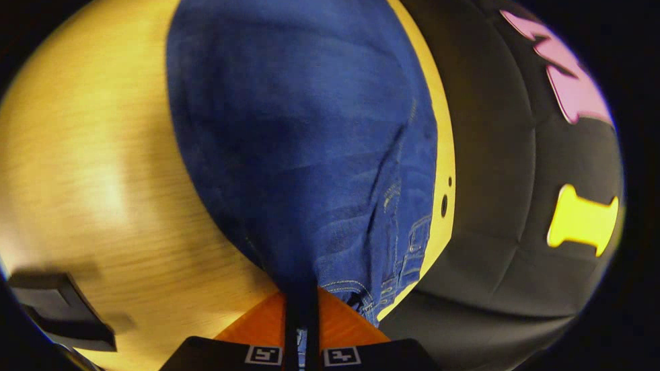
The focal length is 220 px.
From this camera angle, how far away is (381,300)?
0.183 metres

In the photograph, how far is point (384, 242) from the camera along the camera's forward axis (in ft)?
0.585

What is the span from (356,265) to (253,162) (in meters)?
0.111

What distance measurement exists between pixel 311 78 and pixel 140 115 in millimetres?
103

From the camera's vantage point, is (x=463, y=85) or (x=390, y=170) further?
(x=463, y=85)

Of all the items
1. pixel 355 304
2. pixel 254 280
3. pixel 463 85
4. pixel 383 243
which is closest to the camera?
pixel 254 280

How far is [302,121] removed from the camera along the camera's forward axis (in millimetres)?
118

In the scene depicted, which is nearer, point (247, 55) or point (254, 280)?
point (247, 55)

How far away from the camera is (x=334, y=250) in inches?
5.33

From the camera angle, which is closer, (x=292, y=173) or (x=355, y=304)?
(x=292, y=173)

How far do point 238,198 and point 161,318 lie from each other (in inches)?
3.63

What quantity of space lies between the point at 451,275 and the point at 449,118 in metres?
0.513

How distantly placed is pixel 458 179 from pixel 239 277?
58.1 centimetres

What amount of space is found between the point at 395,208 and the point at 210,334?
0.638 feet

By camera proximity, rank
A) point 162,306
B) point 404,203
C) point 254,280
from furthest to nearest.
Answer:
point 404,203
point 254,280
point 162,306

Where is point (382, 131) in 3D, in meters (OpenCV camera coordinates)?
(0.047, -0.054, 0.181)

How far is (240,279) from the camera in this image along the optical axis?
4.22 inches

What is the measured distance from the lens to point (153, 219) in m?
0.073

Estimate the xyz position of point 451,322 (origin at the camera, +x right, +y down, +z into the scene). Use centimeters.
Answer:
(38.6, 44.6, 44.3)

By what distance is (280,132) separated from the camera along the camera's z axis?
10.9 centimetres

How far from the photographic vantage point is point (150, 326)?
0.062 metres

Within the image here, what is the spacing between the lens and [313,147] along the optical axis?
0.123 metres

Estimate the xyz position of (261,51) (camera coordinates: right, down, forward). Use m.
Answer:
(-0.036, -0.089, 0.097)
